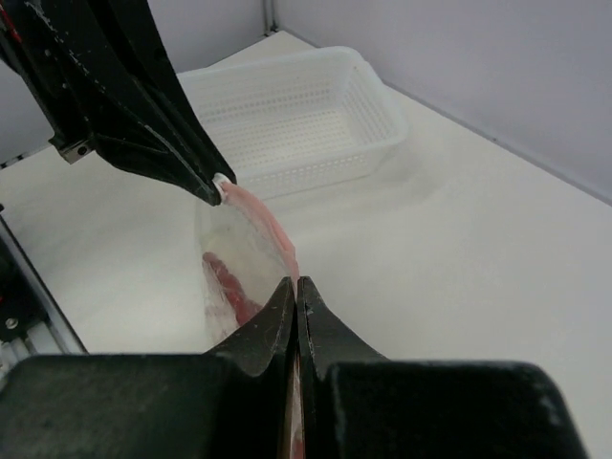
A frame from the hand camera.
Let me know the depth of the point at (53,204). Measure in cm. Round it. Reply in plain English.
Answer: Looking through the camera, the point at (53,204) is about 60 cm away.
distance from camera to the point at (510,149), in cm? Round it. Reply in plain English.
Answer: The camera depth at the point at (510,149) is 68 cm.
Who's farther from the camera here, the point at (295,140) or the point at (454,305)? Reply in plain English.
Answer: Between the point at (295,140) and the point at (454,305), the one lying at greater depth is the point at (295,140).
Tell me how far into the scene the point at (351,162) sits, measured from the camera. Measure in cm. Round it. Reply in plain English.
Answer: From the viewpoint of this photo, the point at (351,162) is 56 cm away.
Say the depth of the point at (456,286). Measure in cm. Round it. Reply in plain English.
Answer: The photo places the point at (456,286) at a depth of 51 cm.
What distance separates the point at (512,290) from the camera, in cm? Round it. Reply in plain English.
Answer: The camera sees the point at (512,290) at a depth of 51 cm.
